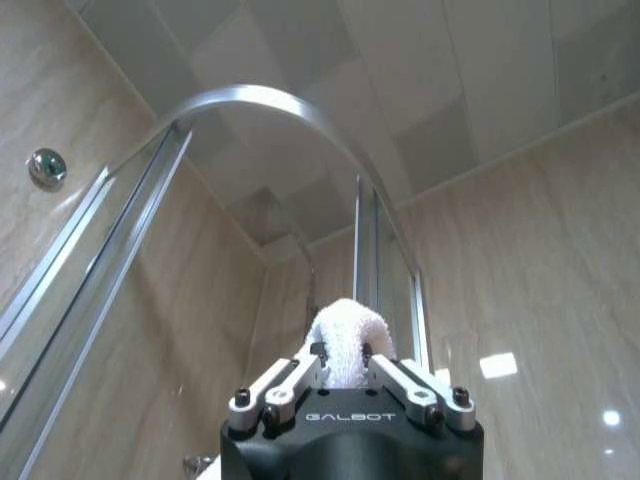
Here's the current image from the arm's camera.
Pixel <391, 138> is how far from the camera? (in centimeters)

122.5 cm

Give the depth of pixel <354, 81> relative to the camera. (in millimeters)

1118 mm

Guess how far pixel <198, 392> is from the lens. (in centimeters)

117.6 cm

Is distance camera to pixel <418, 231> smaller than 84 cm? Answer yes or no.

no

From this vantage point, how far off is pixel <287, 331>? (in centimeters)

138.4 cm

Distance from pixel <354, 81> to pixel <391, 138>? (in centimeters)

22.2 cm

